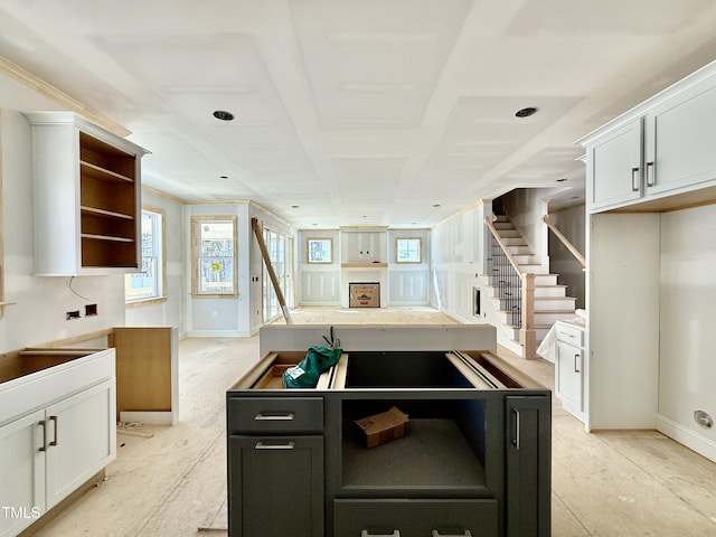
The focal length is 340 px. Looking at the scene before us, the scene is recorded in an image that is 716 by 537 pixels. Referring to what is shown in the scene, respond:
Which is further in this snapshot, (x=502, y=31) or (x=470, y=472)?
(x=502, y=31)

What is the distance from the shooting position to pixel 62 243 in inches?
86.9

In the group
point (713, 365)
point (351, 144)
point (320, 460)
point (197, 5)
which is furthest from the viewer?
point (351, 144)

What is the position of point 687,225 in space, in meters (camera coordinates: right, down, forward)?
(2.48, -0.32, 2.55)

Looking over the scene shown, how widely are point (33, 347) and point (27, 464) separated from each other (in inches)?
34.2

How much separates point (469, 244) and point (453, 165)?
10.7 feet

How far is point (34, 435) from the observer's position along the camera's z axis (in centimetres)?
165

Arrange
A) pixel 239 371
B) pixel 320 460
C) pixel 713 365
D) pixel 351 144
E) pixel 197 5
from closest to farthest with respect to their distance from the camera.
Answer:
1. pixel 320 460
2. pixel 197 5
3. pixel 713 365
4. pixel 351 144
5. pixel 239 371

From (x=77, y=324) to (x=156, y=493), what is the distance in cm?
139

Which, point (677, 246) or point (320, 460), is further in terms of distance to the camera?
point (677, 246)

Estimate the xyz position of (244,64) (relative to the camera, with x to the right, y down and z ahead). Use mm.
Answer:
(-684, -1230, 2035)

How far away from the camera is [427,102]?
98.8 inches

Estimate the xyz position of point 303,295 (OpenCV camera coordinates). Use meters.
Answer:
(-1.79, 0.90, 11.15)

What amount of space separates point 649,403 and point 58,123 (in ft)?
15.8

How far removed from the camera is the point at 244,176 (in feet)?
15.0

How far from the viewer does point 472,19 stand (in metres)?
1.66

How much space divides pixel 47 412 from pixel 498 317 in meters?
5.64

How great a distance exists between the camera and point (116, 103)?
254 cm

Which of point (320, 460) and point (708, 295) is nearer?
point (320, 460)

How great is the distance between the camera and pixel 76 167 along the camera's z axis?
7.23 ft

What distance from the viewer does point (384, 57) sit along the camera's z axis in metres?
1.97

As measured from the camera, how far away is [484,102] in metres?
2.52

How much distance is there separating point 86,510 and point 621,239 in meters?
4.10
